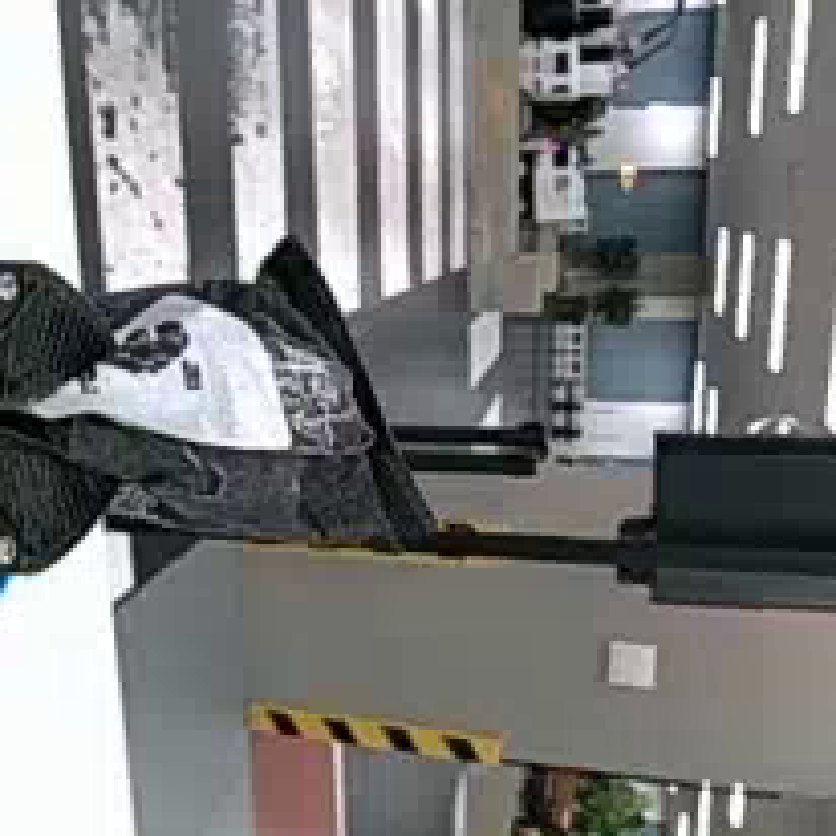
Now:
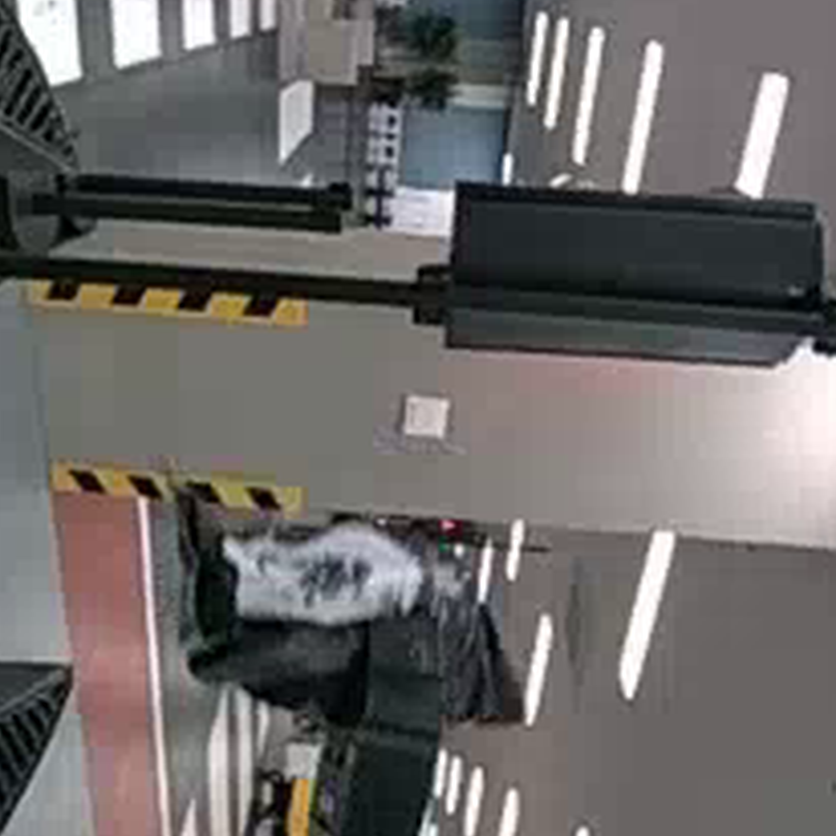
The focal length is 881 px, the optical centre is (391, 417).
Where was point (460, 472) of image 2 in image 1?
[678, 726]
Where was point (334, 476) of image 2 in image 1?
[536, 728]
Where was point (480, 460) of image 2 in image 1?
[700, 713]
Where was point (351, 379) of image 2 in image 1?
[550, 624]
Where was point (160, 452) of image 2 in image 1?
[356, 697]
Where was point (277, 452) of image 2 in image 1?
[475, 700]
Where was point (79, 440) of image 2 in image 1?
[278, 682]
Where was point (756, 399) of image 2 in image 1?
out of view
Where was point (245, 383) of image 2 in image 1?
[442, 627]
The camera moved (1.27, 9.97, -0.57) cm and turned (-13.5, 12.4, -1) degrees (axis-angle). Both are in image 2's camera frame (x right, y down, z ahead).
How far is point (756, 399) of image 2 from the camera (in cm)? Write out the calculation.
Same point in image 1: out of view, so can't triangulate
Depth by eye ≈ 257.4 cm
